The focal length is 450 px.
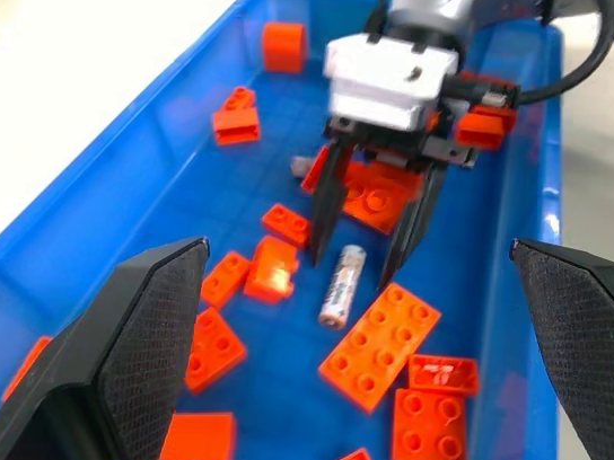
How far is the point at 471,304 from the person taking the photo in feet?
0.724

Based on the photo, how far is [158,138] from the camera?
25.8 cm

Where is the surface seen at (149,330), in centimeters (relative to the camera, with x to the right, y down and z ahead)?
(-2.5, 1.6, 7.1)

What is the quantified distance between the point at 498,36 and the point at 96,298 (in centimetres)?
32.6

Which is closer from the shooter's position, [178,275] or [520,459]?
[178,275]

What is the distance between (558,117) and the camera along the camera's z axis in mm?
233

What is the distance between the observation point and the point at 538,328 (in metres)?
0.089

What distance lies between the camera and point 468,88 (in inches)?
6.99

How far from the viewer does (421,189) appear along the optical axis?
224mm

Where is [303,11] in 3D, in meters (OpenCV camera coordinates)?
(-0.003, -0.171, 0.343)

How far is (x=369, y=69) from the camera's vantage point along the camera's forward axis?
165 millimetres

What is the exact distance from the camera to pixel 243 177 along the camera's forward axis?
281 millimetres

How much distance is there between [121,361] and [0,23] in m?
0.501

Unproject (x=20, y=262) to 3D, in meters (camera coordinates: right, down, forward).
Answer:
(-0.122, 0.014, 0.193)

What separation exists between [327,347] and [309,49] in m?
0.254

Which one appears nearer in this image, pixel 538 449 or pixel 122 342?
pixel 122 342

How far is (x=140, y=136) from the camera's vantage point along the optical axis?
0.799 feet

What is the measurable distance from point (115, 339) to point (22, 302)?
16.8 cm

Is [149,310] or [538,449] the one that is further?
[538,449]

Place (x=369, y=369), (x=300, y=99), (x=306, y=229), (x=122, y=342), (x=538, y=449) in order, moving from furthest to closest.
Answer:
(x=300, y=99), (x=306, y=229), (x=369, y=369), (x=538, y=449), (x=122, y=342)

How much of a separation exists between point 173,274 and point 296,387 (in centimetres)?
13.6

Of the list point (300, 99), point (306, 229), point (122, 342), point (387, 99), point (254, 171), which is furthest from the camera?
point (300, 99)

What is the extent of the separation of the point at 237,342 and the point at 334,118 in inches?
4.69
